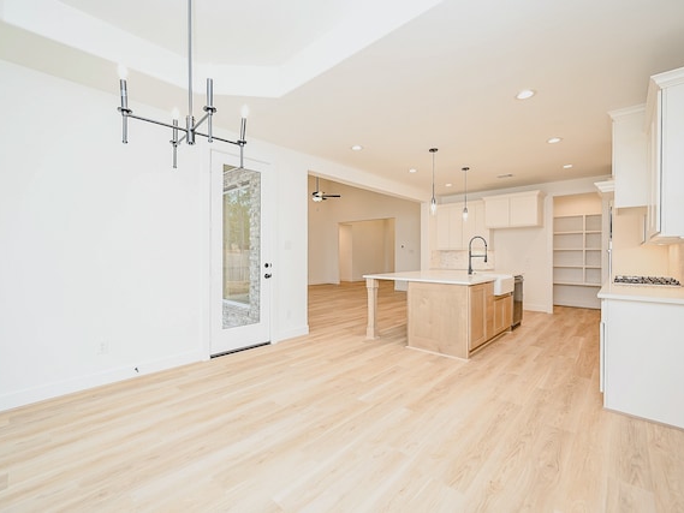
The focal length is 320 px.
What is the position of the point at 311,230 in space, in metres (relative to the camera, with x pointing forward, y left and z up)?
(11.67, 1.06, 0.95)

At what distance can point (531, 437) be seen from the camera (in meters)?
2.01

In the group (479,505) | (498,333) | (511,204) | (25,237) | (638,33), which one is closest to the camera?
(479,505)

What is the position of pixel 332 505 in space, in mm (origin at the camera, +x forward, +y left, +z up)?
(1502, 42, -1154)

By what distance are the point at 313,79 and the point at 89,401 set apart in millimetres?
3142

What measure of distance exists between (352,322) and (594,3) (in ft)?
15.2

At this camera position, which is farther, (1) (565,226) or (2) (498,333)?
(1) (565,226)

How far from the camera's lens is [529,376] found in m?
3.00

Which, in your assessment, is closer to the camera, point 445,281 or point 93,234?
point 93,234

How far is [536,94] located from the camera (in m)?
2.83

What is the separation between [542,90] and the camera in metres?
2.77

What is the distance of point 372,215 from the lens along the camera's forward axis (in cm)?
1032

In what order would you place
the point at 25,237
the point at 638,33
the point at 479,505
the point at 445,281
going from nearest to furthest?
the point at 479,505, the point at 638,33, the point at 25,237, the point at 445,281

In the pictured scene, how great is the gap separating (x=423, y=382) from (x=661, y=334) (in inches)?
68.3

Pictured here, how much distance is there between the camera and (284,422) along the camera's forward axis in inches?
88.7

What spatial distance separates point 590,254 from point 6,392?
8.62m

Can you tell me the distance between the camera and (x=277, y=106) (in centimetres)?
318

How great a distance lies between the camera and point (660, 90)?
6.75 ft

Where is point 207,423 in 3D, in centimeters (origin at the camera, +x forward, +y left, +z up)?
(226, 92, -115)

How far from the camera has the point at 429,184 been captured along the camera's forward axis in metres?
6.72

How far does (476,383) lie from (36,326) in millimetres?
3665

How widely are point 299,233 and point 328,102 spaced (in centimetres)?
200
